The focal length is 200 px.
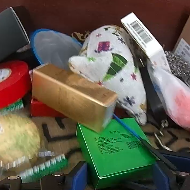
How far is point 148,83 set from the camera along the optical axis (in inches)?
8.92

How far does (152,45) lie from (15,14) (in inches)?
5.75

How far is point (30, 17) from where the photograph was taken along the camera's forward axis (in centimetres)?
27.0

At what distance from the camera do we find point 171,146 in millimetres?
212

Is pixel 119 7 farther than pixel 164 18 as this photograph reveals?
No

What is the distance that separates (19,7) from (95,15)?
0.114 meters

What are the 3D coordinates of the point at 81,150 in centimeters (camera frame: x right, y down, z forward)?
(-1.4, 5.1, 18.3)

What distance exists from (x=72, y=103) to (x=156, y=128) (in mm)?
112

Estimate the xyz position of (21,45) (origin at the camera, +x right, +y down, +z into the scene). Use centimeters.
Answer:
(-7.4, -5.1, 19.0)

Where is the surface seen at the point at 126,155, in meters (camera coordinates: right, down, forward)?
(0.024, 0.047, 0.149)

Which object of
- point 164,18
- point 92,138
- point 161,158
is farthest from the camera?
point 164,18

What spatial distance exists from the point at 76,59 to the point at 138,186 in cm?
12.2

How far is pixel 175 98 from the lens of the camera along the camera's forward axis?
0.661 ft

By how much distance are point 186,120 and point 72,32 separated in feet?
0.691

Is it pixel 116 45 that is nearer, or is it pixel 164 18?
pixel 116 45

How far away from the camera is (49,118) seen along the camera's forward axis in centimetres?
20.5

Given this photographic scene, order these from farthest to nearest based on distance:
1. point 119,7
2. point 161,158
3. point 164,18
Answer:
point 164,18 → point 119,7 → point 161,158

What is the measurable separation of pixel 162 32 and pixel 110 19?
0.100 meters

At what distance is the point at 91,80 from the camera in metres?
0.191

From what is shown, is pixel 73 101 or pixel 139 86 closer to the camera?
pixel 73 101

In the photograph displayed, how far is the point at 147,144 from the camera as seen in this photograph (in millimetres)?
154

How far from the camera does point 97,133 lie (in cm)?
16.8

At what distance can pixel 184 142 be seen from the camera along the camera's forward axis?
0.221m
